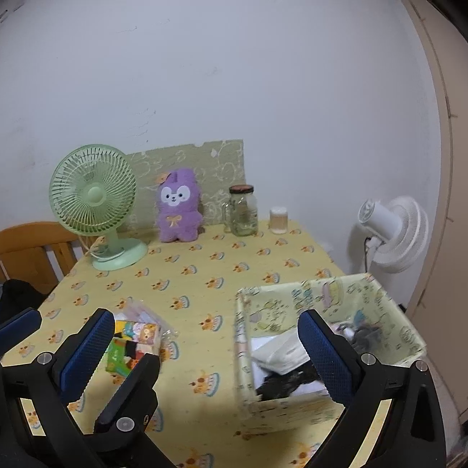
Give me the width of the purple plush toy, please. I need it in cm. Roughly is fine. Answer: 12
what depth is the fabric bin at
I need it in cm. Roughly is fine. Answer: 27
